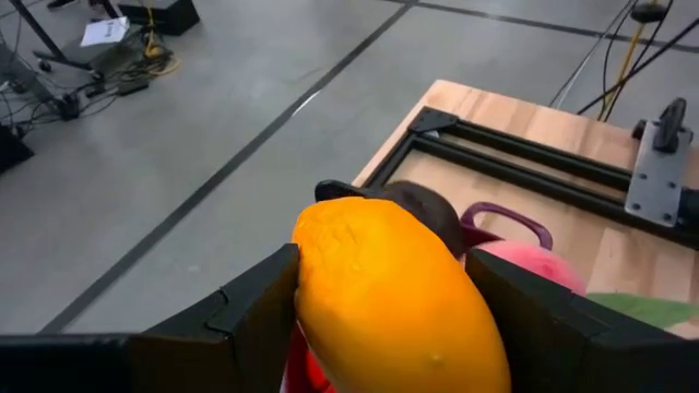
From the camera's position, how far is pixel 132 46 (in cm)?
258.1

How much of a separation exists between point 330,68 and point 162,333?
234.2cm

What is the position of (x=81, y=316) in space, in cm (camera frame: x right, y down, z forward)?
(-106.4, 45.6, 137.2)

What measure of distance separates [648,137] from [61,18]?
3983mm

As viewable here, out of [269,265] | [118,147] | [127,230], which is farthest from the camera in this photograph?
[118,147]

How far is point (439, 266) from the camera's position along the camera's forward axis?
8.0 centimetres

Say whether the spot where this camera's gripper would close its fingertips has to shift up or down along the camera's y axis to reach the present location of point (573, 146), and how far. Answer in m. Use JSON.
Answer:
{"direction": "up", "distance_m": 0.096}

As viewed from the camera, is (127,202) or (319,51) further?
(319,51)

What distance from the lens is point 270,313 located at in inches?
3.03

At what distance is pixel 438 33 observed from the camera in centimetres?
234.8

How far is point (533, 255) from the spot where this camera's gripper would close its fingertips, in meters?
0.086

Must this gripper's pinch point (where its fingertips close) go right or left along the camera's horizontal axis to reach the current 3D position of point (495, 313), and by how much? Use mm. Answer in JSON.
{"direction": "right", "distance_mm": 26}

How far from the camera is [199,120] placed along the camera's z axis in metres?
2.062

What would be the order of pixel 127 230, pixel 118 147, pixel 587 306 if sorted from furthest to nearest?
pixel 118 147 > pixel 127 230 > pixel 587 306

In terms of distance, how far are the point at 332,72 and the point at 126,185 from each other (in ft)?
4.349

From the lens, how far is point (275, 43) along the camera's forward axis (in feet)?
8.234

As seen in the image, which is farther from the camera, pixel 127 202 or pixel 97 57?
pixel 97 57

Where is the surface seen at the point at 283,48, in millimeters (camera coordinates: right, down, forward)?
(-481, -1051, 2447)

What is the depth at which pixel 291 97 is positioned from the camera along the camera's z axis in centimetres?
209.4

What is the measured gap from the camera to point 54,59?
2.414 metres

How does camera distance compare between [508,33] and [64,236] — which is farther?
[508,33]

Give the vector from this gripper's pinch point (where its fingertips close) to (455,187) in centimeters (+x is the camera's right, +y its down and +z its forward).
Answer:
(13.3, -3.7, 38.2)

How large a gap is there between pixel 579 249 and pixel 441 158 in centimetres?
21.2

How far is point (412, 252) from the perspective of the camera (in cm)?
8.2

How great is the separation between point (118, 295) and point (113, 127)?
119.7 centimetres

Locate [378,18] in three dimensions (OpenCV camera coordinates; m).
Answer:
(0.188, -1.328, 2.569)

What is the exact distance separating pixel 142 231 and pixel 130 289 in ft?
0.953
